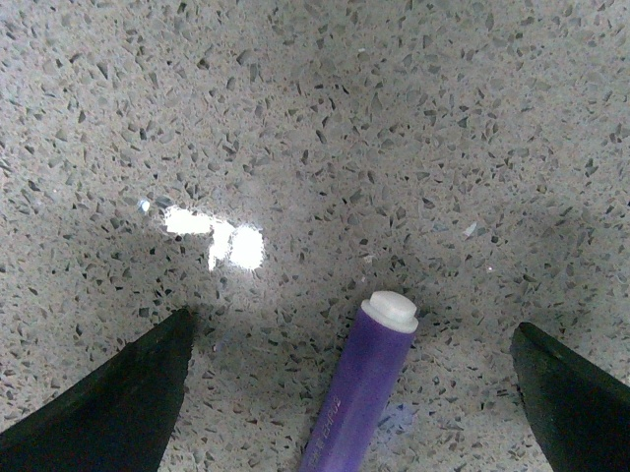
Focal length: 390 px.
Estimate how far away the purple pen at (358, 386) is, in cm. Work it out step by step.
Actual size ≈ 1.4 cm
Edge pixels: (334, 376), (387, 398)
Size in the image = √((387 - 334)² + (398 - 376)²) = 57 px
Depth = focal length × actual size / size in the image = 390 × 1.4 / 57 = 9.6 cm
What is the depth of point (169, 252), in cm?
9.8
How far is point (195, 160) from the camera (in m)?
0.10
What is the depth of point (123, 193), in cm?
9.5
